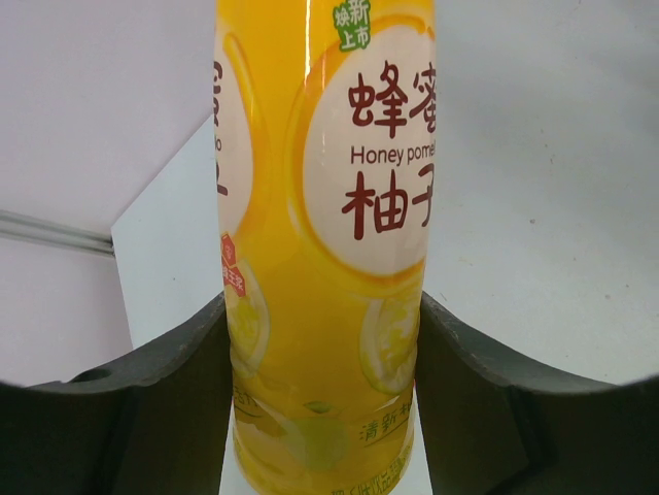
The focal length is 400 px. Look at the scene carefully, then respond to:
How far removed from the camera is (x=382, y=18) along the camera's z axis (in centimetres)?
7.8

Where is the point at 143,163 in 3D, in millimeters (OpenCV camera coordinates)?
(-324, -149, 683)

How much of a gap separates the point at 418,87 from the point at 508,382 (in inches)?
2.39

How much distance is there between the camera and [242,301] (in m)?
0.099

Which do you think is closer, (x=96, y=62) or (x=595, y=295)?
(x=595, y=295)

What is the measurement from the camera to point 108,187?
0.692 m

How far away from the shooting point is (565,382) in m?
0.068

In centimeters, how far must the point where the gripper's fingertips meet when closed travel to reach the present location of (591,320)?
26.9

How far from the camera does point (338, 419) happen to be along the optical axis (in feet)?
0.339

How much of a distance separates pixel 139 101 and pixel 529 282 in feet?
1.895

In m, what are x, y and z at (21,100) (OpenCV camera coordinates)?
(-0.413, -0.198, 0.527)

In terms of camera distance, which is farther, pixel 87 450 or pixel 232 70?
pixel 232 70

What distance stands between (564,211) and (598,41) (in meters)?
0.159

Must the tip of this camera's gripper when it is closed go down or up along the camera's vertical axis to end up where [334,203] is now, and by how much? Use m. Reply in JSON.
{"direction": "up", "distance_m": 0.028}

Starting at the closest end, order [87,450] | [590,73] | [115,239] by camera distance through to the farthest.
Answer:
[87,450] < [590,73] < [115,239]

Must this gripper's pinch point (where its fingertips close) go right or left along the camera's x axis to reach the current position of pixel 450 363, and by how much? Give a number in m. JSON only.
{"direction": "right", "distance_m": 0.029}

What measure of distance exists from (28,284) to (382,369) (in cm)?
73.0

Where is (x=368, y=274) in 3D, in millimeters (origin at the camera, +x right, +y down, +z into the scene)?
(8, 5, 92)

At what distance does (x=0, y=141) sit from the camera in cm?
55.9

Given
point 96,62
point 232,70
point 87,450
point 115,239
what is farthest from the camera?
point 115,239

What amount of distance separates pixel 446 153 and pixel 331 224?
0.363 m

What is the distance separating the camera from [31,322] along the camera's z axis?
604 mm

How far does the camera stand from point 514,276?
35.6 centimetres

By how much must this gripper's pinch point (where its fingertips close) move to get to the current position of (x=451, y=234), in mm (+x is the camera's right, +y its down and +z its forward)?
(118, -33, 246)

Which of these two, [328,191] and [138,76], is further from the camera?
[138,76]

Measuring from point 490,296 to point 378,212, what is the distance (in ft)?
1.015

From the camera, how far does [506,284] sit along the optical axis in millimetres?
358
